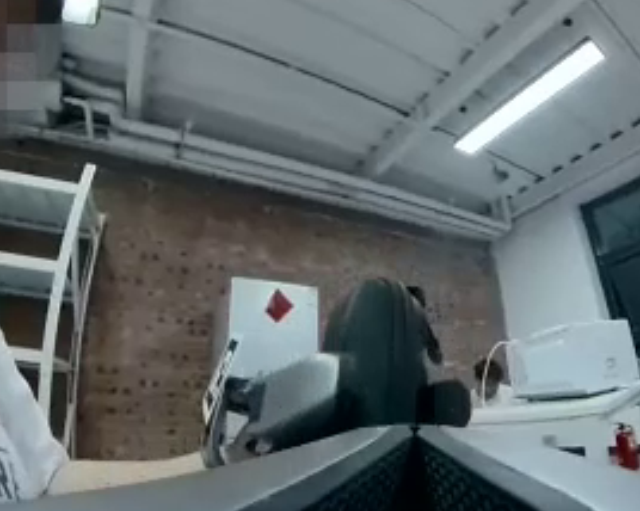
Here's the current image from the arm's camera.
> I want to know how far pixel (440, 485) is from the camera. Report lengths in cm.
It's about 8.7cm away.
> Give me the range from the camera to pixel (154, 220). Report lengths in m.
2.545m, roughly.
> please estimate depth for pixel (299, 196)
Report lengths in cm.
The camera is 307.2cm from pixel (299, 196).
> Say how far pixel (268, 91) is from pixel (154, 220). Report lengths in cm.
That's roughly 120.0cm.
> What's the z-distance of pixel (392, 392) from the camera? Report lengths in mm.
About 151mm from the camera.
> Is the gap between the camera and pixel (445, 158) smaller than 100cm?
nope
